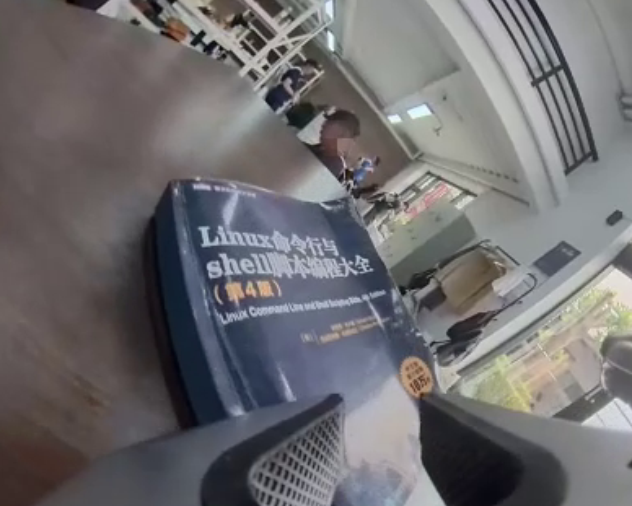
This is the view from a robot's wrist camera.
(1) How far apart are the closed dark-blue book at column 276, row 293 and the spot at column 427, row 283 in real space, point to point?
Solution: approx. 2.84 metres
(2) How far off is the spot at column 427, row 283 from whoever took this picture?
Solution: approx. 2.65 metres
(3) How far is the closed dark-blue book at column 276, row 293 from me, looking through this camera?
Solution: approx. 0.16 metres
(4) What depth does the camera see the spot at column 601, row 256 at?
Solution: approx. 1.39 metres
(5) Which is farther out, the spot at column 403, row 184 or the spot at column 546, row 135?
Solution: the spot at column 403, row 184
